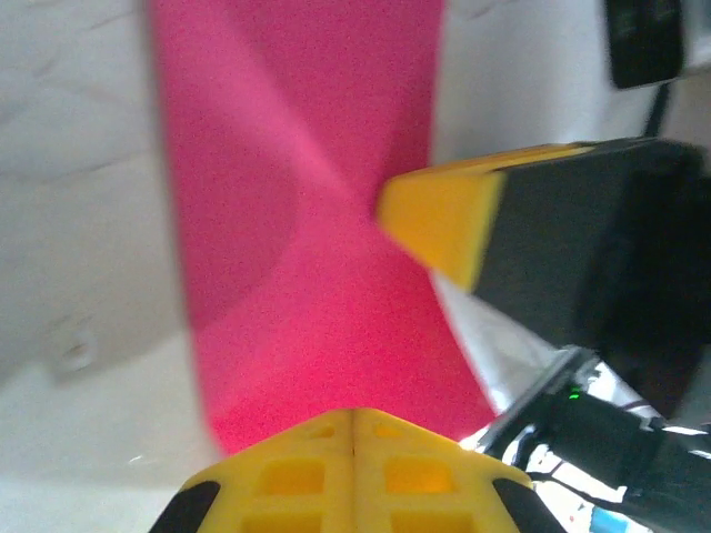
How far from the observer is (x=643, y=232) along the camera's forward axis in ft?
0.407

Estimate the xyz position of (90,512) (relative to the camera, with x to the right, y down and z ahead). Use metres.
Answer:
(-0.063, 0.059, 0.104)

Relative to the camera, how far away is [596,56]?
0.753 ft

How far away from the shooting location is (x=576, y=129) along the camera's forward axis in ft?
0.788

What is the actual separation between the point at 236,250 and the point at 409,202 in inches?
2.09

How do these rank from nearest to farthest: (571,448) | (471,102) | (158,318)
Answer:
(158,318) → (471,102) → (571,448)

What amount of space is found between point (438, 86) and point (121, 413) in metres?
0.134

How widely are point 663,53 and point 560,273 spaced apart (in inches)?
3.12

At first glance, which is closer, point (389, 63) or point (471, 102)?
point (389, 63)

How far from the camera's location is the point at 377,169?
13.7 cm

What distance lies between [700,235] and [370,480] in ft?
0.368

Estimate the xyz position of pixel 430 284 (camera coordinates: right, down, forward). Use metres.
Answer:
(0.034, 0.007, 0.181)

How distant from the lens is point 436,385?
0.213 meters

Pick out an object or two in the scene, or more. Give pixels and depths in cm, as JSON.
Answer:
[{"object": "paper", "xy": [301, 222], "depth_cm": 12.2}]

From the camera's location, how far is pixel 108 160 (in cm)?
8.4

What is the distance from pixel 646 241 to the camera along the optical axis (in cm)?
12.5

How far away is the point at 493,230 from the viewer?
11.8 centimetres

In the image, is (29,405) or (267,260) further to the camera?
(267,260)
